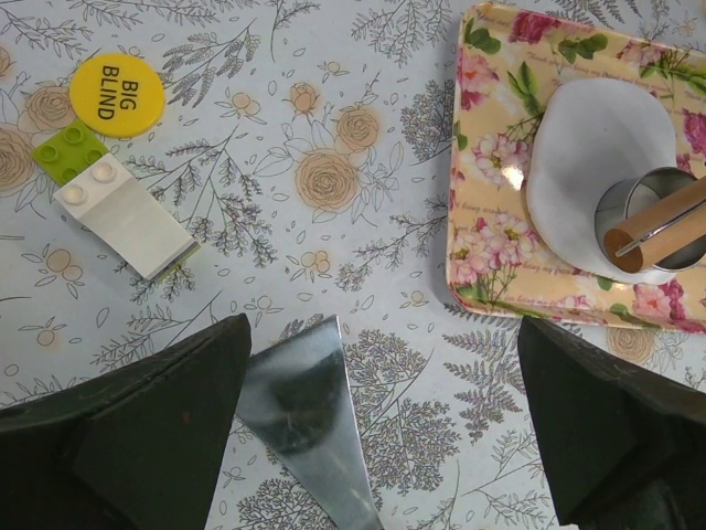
I'd like the distance from the camera to the spot at (688, 28). Report lengths in centimetres. Tell me briefly.

Somewhere near 36.2 centimeters.

Does the gap between the lens and the spot at (430, 241) exceed 60 centimeters? Return a boolean.

False

How far is the spot at (431, 350) from where the picture was taken? Report lengths in centimetres. Answer in a sentence.

That's 29.9 centimeters.

Find the distance between the spot at (168, 134) and the camera. Report lengths in centimetres. Answer in a sentence.

The depth is 29.2 centimeters.

Estimate the camera's range to the spot at (330, 342). Report lengths in centimetres. Tell me briefly.

29.0 centimeters or so.

dist the spot at (463, 88) to the spot at (168, 134)? Report lengths in centimetres. Answer in a sentence.

It's about 19.3 centimeters.

Estimate the true distance between the spot at (688, 28) and the spot at (535, 135). Report lengths in centimetres. Answer in a sentence.

It's about 18.0 centimeters.

